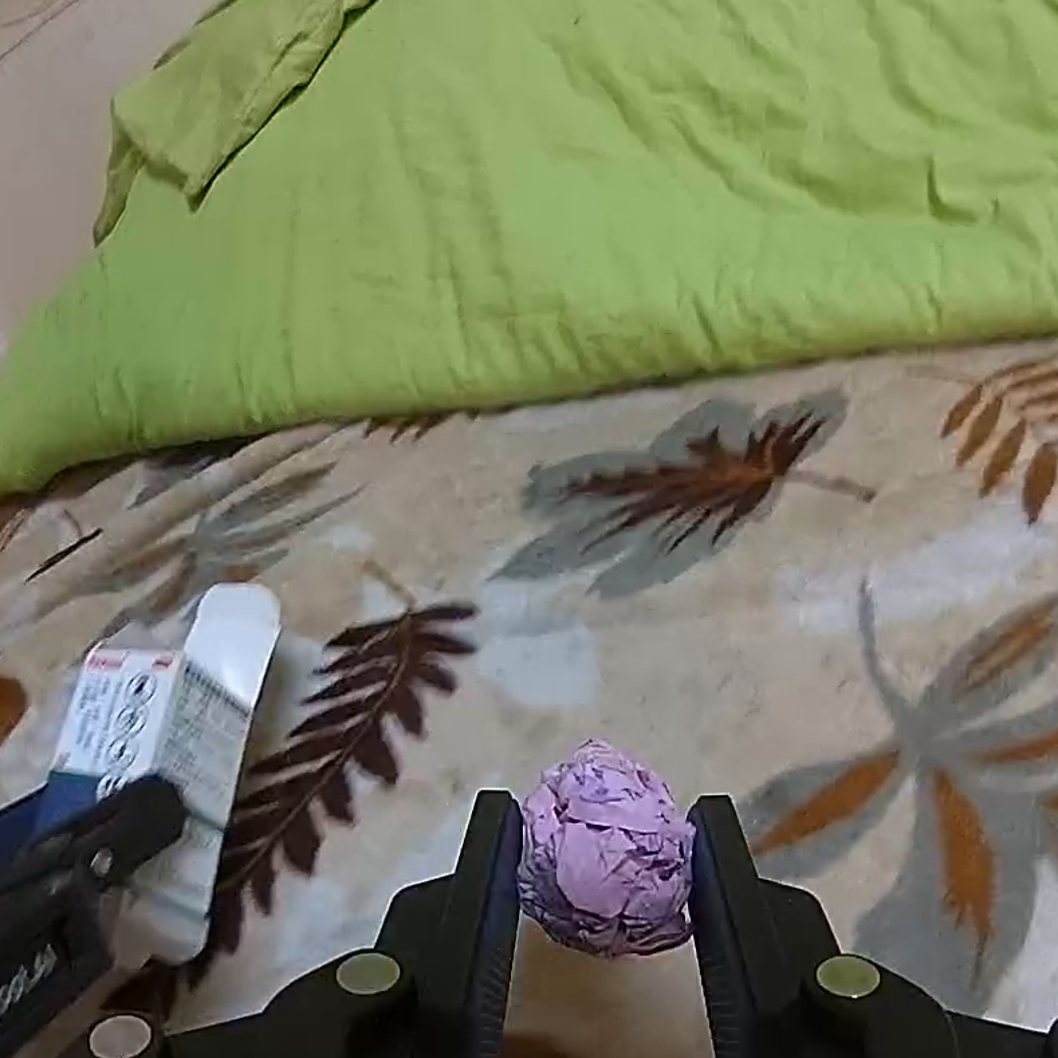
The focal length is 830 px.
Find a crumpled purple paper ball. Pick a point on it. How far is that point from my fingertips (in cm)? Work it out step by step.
Where the fingertips would meet: at (602, 831), depth ≈ 12.9 cm
Crumpled purple paper ball: at (608, 848), depth ≈ 10.8 cm
Forward = object depth - fingertip depth = 10.8 - 12.9 = -2.1 cm
Right of the fingertips ≈ 0.1 cm
Down from the fingertips ≈ -0.4 cm
Distance = √(forward² + right² + down²) = √((-2.1)² + 0.1² + (-0.4)²) = 2.1 cm
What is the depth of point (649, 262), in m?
0.401
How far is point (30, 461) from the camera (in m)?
0.496
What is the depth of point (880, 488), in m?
0.303
